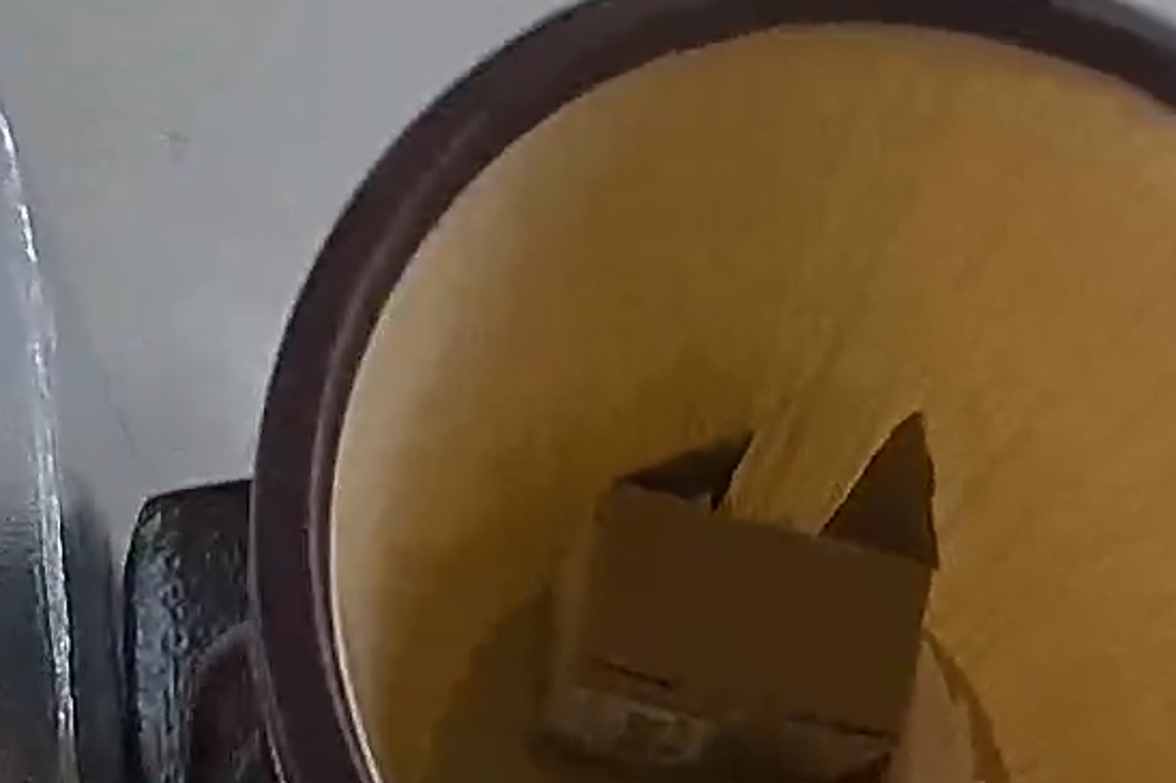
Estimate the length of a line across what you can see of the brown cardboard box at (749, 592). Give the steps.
Actual span: about 9.4 cm
Opposite edges: (562, 570), (925, 613)
Apparent span = sqrt((925 - 562)^2 + (613 - 570)^2) = 366 px
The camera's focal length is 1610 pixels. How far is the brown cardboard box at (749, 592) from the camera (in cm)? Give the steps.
Distance = focal length * actual span / apparent span = 1610 * 9.4 / 366 = 41.3 cm
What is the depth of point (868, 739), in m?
0.399
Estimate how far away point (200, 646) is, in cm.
52.5
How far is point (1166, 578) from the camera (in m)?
0.376
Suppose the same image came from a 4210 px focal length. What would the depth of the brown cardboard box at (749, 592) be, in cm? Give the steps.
Distance = focal length * actual span / apparent span = 4210 * 9.4 / 366 = 108.1 cm
